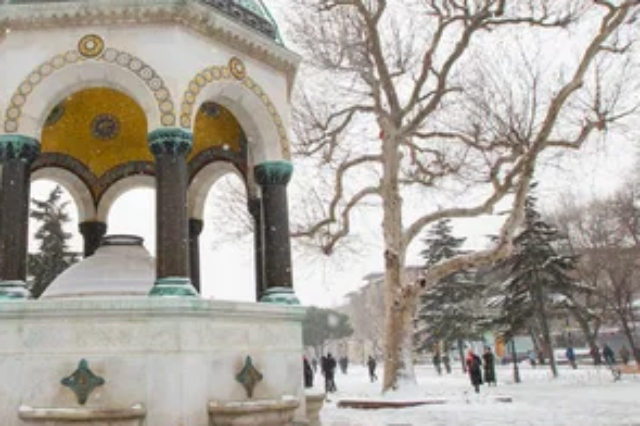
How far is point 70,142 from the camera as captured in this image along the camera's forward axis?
10975 mm

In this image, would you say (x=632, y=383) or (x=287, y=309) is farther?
(x=632, y=383)

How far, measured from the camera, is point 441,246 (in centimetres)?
4375

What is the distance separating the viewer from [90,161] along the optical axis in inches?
446

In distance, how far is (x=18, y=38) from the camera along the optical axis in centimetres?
794

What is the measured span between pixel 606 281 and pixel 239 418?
180 feet

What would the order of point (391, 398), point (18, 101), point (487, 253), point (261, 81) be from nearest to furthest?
point (18, 101) < point (261, 81) < point (391, 398) < point (487, 253)

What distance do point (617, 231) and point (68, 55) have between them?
39.8 meters

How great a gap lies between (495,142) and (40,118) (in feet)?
47.6

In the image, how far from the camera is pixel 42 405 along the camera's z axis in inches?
261

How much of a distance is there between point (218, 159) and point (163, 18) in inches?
129

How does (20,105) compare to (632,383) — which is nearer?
(20,105)

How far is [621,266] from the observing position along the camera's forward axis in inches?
1697

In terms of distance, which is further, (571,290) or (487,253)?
(571,290)

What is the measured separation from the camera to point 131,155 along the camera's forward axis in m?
11.5

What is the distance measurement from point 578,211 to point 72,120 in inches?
1606

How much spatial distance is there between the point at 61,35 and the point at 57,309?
386 centimetres

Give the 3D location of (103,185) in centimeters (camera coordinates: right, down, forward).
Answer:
(-417, -53, 1131)

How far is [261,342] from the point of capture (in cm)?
816

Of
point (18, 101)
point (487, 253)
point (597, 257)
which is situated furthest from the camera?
point (597, 257)

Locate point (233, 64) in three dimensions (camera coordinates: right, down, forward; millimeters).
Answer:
(-1336, -2250, 9247)

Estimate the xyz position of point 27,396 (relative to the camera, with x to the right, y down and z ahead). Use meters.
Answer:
(-3.36, 2.12, 6.62)

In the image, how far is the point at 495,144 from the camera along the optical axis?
1943 cm
